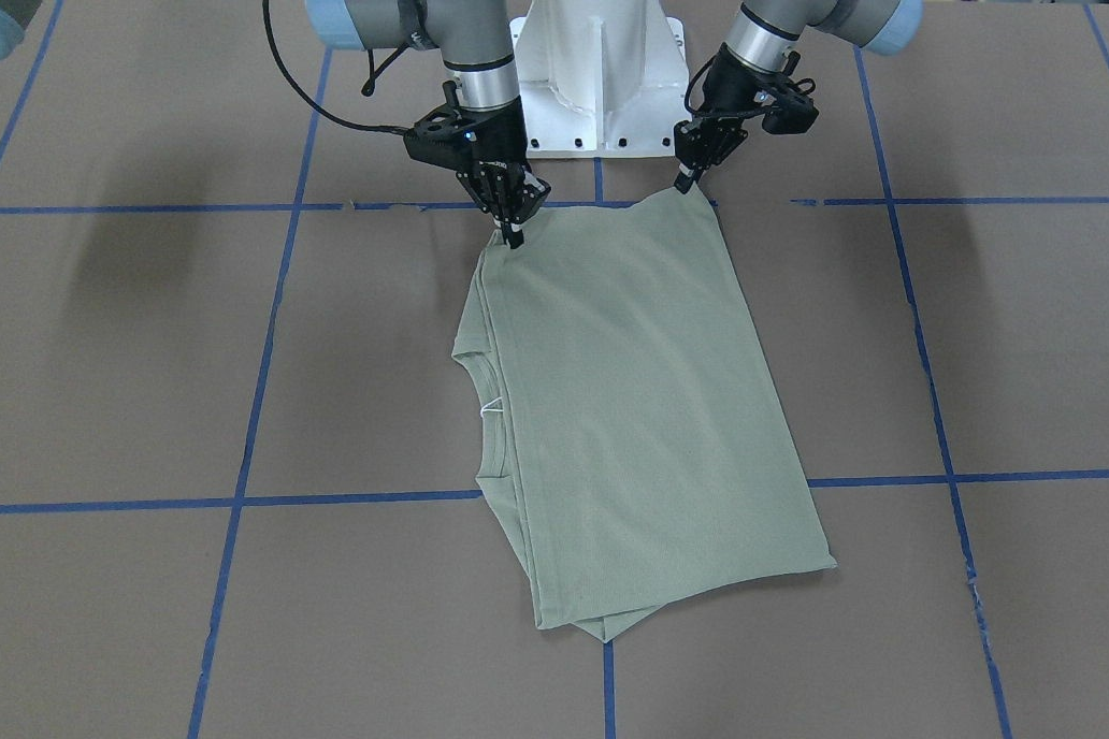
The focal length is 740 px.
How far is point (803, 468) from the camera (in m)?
0.85
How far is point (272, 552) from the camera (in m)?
0.79
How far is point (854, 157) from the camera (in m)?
1.06
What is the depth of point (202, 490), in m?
0.81
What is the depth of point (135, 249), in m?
0.94
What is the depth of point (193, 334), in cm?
88.9
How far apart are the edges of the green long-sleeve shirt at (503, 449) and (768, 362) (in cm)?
33.1
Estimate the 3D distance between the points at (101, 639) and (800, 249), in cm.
89.8
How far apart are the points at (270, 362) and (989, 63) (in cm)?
110.8
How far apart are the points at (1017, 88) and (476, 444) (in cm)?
96.1
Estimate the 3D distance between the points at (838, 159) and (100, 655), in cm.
105.9
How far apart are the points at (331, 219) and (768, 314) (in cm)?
58.2
